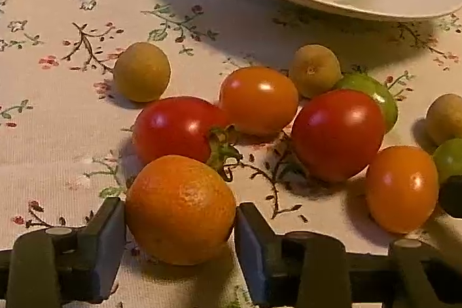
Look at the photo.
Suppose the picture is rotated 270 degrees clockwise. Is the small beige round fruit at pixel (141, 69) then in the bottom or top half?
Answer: Bottom.
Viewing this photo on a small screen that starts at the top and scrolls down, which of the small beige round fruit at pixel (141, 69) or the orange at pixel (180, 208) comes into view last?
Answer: The orange.
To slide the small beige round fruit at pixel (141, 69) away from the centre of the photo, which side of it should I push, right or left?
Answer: Right.
